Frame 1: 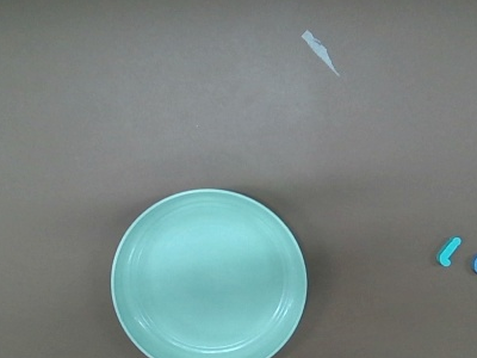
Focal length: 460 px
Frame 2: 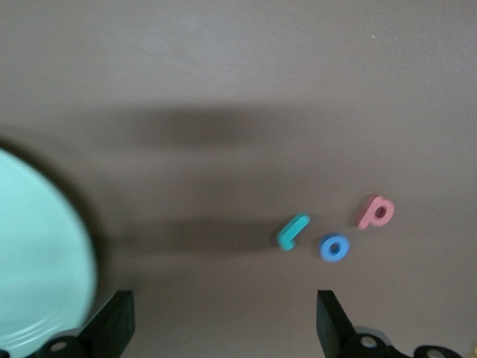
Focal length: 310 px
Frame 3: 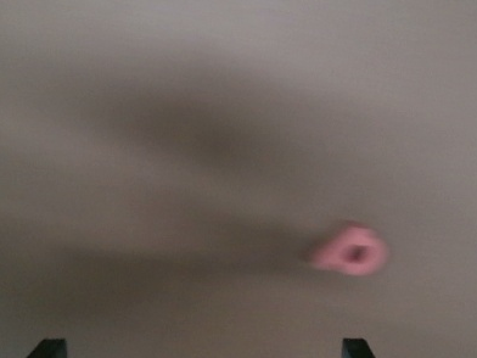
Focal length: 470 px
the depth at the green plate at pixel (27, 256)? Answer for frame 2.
23.8 cm
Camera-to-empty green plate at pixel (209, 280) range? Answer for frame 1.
48.2 cm
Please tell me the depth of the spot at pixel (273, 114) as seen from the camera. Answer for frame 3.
23.4 cm
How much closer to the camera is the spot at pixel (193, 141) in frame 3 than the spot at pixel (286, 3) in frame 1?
22.7 cm
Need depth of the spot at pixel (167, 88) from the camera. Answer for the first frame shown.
47.0 cm
